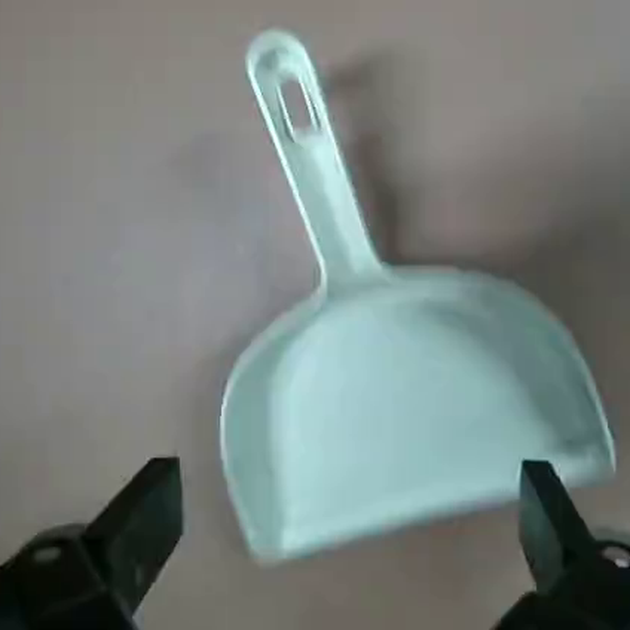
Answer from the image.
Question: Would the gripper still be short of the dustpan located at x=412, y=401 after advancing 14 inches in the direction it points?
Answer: Nope.

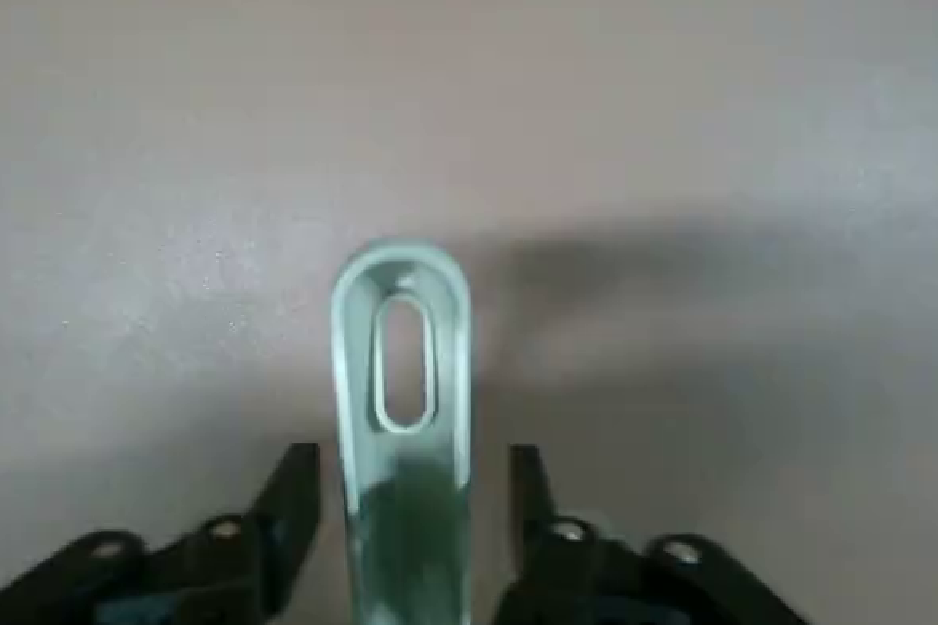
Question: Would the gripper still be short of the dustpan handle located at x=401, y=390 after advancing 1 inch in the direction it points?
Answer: Yep.

